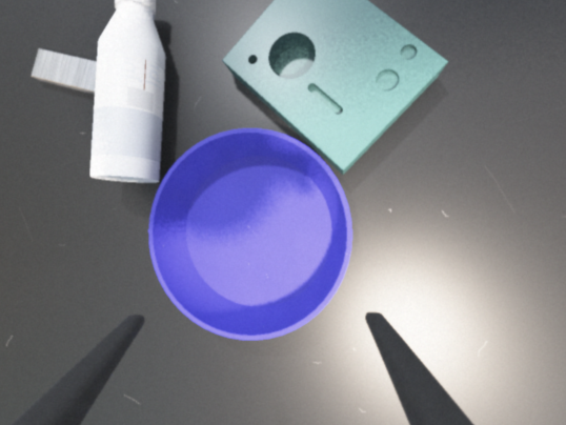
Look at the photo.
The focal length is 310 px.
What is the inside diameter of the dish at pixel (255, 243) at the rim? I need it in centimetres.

about 14.2 centimetres

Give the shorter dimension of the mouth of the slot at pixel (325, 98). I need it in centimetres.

about 0.6 centimetres

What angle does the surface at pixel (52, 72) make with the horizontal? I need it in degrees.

about 0°

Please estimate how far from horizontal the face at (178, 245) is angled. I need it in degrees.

about 62°

